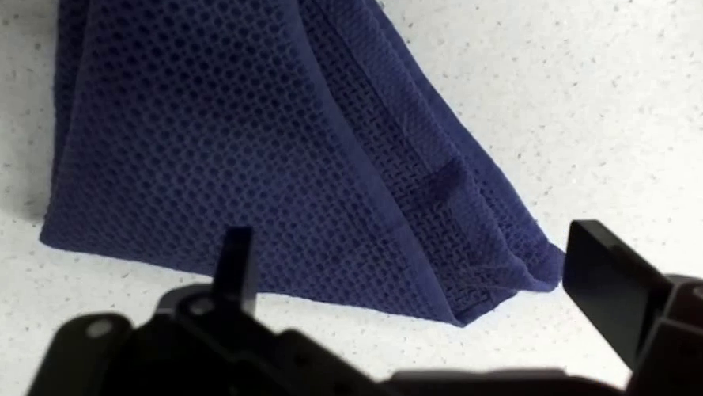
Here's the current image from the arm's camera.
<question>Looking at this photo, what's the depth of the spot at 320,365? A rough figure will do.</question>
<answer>0.09 m.</answer>
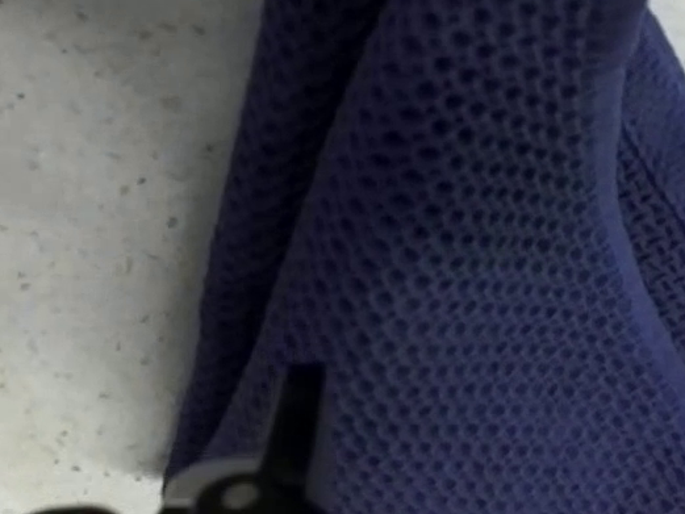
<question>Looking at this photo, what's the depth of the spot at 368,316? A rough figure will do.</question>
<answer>0.20 m.</answer>
